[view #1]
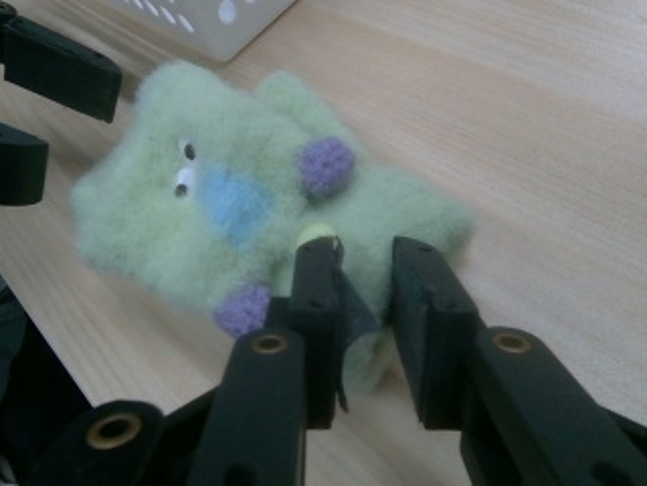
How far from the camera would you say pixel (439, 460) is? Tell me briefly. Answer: It's 11.7 cm away.
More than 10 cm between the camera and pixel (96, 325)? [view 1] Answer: yes
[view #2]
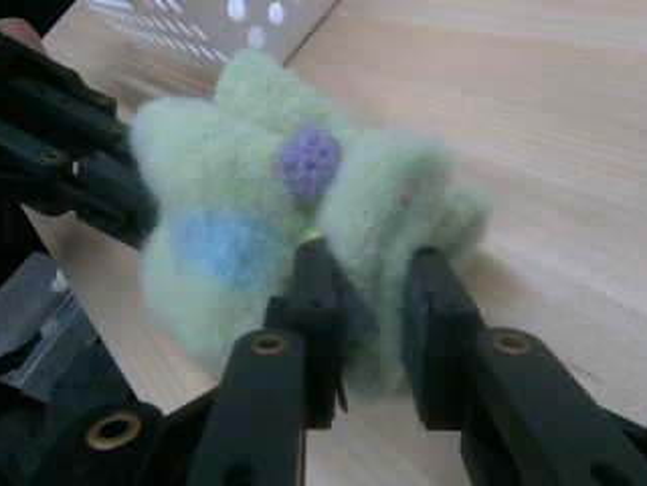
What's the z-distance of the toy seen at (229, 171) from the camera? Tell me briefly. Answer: About 9.6 cm.
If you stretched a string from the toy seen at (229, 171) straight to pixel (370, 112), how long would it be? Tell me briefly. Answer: Around 9.7 cm, point to point.
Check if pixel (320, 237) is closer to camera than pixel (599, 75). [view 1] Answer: yes
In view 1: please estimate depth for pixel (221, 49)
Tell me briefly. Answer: Depth: 20.6 cm.
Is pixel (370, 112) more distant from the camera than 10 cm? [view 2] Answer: yes
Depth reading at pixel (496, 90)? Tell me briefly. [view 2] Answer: 15.2 cm from the camera.
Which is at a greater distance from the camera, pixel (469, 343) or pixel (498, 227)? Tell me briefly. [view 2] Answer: Pixel (498, 227) is further.
